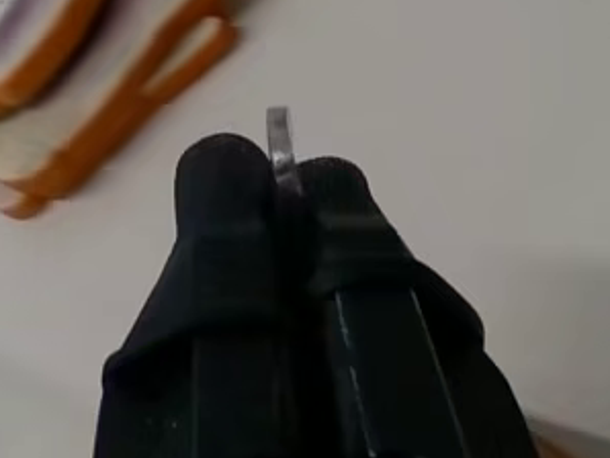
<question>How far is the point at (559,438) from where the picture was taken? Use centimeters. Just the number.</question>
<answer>17.1</answer>
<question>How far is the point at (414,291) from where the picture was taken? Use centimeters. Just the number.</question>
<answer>7.2</answer>
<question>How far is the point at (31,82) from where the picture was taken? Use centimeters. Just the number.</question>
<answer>31.0</answer>
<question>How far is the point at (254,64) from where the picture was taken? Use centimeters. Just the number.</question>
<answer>28.5</answer>
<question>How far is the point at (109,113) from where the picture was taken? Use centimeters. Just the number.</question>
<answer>29.9</answer>
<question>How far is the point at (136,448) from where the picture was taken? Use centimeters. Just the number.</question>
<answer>6.3</answer>
